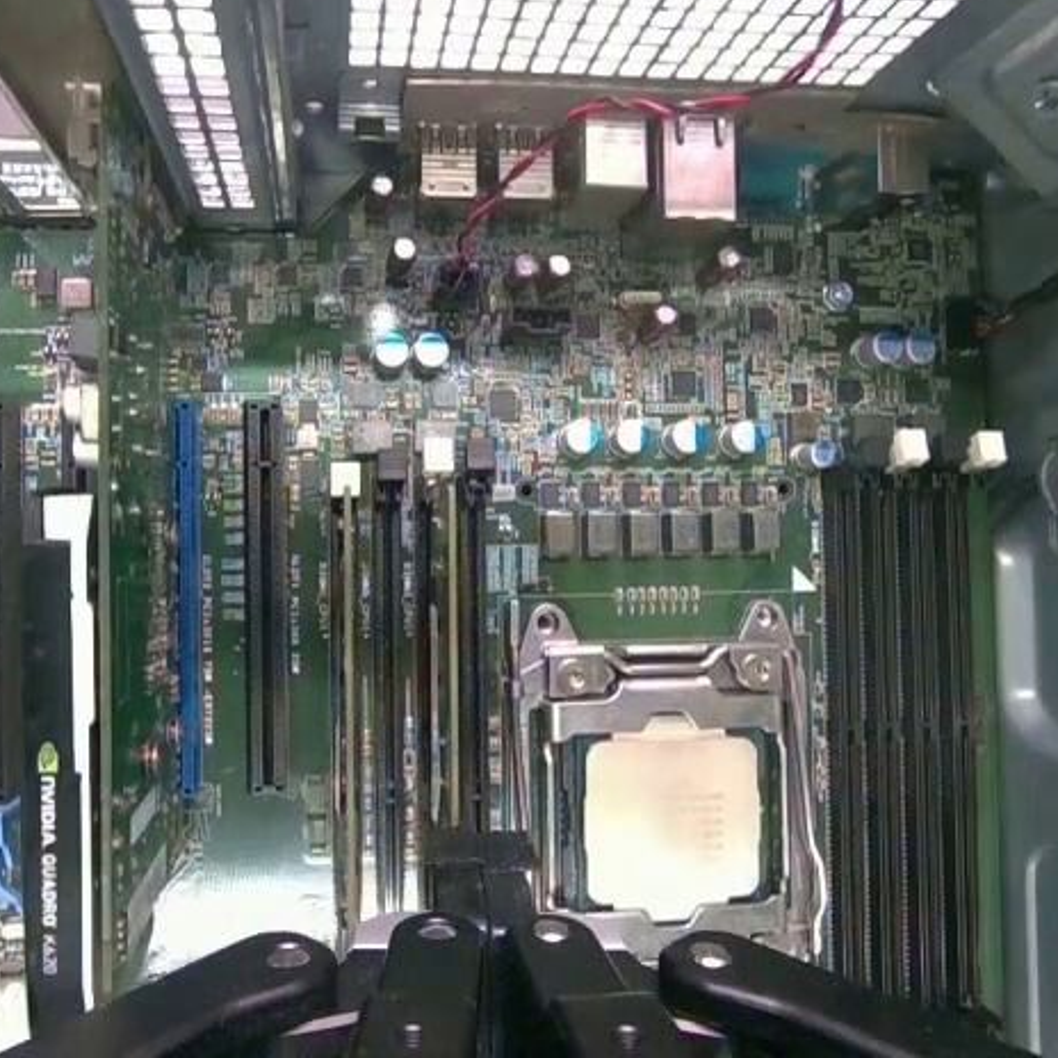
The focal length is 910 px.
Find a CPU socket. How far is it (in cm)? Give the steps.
Location: (680, 822)
Endpoints: (519, 783), (806, 774)
Size in pixels = sqrt((806 - 519)**2 + (783 - 774)**2) = 287 px
Physical size ~ 7.3 cm
Distance from the camera = focal length * physical size / size in pixels = 910 * 7.3 / 287 = 23.1 cm
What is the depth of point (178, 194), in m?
0.193
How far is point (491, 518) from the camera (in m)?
0.221
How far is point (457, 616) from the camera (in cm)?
21.7
